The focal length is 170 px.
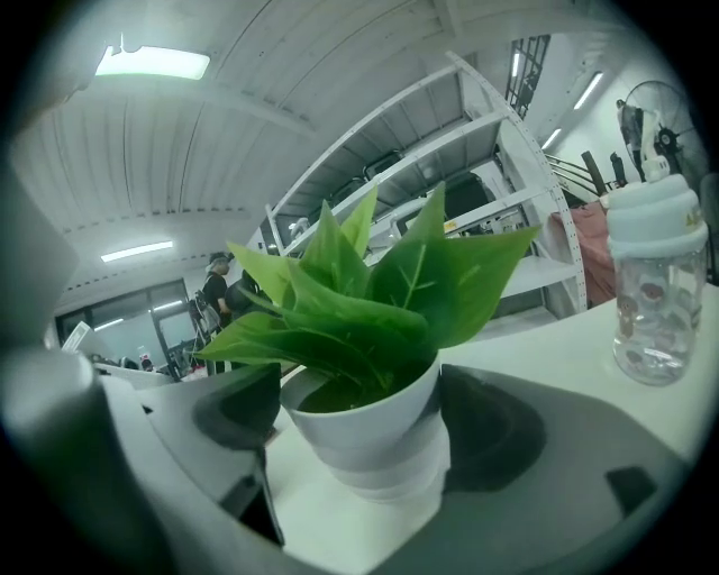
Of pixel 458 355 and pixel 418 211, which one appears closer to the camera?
pixel 458 355

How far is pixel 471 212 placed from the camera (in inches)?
26.69

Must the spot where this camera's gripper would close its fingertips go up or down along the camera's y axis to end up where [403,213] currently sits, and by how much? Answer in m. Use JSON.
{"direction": "up", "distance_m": 0.498}

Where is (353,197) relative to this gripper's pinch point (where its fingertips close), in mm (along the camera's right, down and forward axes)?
(-28, -603, 880)

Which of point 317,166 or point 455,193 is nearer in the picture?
point 455,193

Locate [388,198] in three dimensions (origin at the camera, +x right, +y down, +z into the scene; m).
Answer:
(0.222, -0.662, 1.196)

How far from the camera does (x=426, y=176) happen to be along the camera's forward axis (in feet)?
3.357

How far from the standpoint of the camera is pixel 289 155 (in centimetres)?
187.0

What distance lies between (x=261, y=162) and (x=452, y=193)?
7.702 feet

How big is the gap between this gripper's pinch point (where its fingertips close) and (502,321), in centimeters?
154.4

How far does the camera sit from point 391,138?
3.449ft

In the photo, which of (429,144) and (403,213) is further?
(403,213)

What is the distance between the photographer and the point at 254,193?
2.292m

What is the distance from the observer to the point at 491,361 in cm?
18.0

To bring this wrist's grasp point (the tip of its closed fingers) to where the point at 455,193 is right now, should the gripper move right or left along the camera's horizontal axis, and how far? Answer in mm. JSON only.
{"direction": "right", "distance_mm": 537}

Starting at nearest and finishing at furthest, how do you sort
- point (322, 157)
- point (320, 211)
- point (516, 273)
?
1. point (516, 273)
2. point (322, 157)
3. point (320, 211)

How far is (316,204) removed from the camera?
1.683 meters

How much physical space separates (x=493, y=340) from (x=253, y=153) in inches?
104.84

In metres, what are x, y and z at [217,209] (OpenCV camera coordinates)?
(-2.310, -1.239, 2.156)

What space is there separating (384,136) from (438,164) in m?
0.472

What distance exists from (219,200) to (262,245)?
2.718 m

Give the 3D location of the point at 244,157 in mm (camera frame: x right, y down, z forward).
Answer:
(-1424, -1587, 1570)

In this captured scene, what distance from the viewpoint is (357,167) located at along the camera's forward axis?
130.8 centimetres

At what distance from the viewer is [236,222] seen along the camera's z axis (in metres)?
2.749

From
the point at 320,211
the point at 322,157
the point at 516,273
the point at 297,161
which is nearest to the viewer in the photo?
the point at 516,273

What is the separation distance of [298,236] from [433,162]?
1283mm

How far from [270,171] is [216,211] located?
46.91 inches
